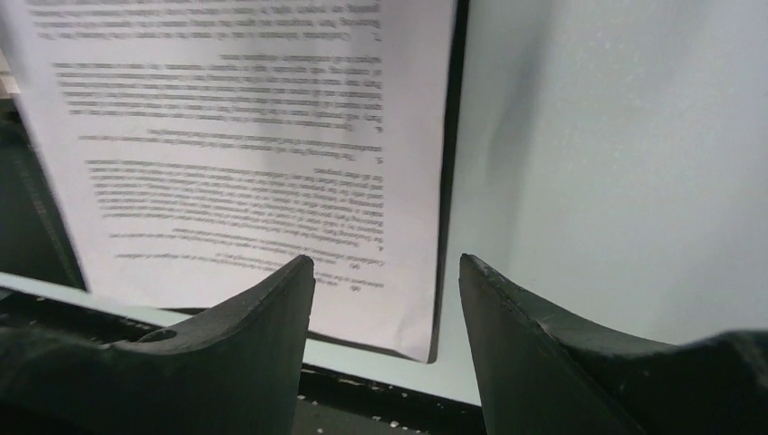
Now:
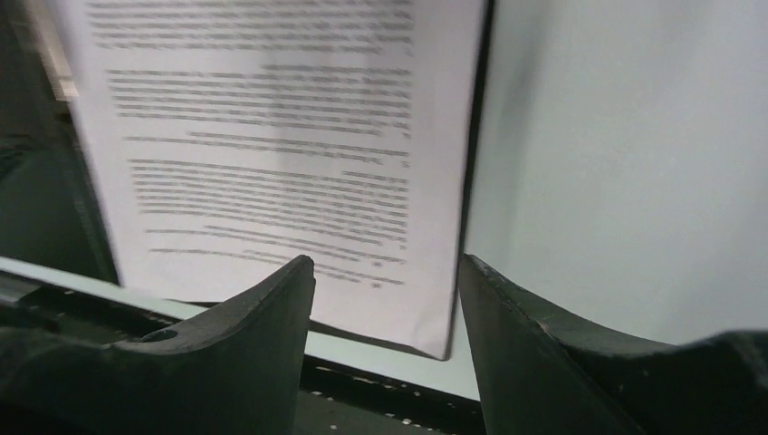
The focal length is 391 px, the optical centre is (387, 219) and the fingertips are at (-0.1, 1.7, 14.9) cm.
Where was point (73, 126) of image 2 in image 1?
[22, 126]
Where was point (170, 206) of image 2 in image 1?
[134, 209]
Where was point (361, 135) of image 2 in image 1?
[331, 129]
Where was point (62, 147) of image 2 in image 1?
[16, 148]
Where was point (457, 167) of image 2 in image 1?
[434, 162]
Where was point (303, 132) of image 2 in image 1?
[270, 128]
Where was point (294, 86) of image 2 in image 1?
[257, 78]
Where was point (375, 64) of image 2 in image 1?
[342, 52]
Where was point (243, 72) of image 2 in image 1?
[201, 64]
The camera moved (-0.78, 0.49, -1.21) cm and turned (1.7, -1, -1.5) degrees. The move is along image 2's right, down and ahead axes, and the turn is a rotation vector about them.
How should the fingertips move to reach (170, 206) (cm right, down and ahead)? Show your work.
Same point in image 1: (134, 209)
Lens distortion: small
Corrected for the turn = (134, 209) rotated by (-1.7, 1, 1.5) degrees = (144, 214)
Shift in x = 144 - 170 = -26 px
Pixels from centre = 144 - 387 = -243 px
Depth = (focal length · move right - pixels from centre · move ahead) / shift = (391 · (-0.78) - (-243) · (-1.21)) / (-26) = (-304.98 - 294.03) / (-26) = -599.01 / (-26) = 23.0 cm
Right of the camera = (x - centre x) · depth / focal length = (170 - 387) · 23.0 / 391 = -12.8 cm
Down from the camera = (y - centre y) · depth / focal length = (206 - 219) · 23.0 / 391 = -0.8 cm
Offset = (right, down, depth) - fingertips = (-12.8, -0.8, 23.0) - (-0.1, 1.7, 14.9) = (-12.7, -2.5, 8.1) cm
Would the fingertips close on that exact spot? no
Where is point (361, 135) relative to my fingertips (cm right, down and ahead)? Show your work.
Same point in image 1: (331, 129)
Lens distortion: small
Corrected for the turn = (331, 129) rotated by (-1.7, 1, 1.5) degrees = (340, 140)
Shift in x = 340 - 361 = -21 px
Pixels from centre = 340 - 387 = -47 px
Depth = (focal length · move right - pixels from centre · move ahead) / shift = (391 · (-0.78) - (-47) · (-1.21)) / (-21) = (-304.98 - 56.87) / (-21) = -361.85 / (-21) = 17.2 cm
Right of the camera = (x - centre x) · depth / focal length = (361 - 387) · 17.2 / 391 = -1.1 cm
Down from the camera = (y - centre y) · depth / focal length = (135 - 219) · 17.2 / 391 = -3.7 cm
Offset = (right, down, depth) - fingertips = (-1.1, -3.7, 17.2) - (-0.1, 1.7, 14.9) = (-1.0, -5.4, 2.3) cm
Would the fingertips close on that exact spot? no
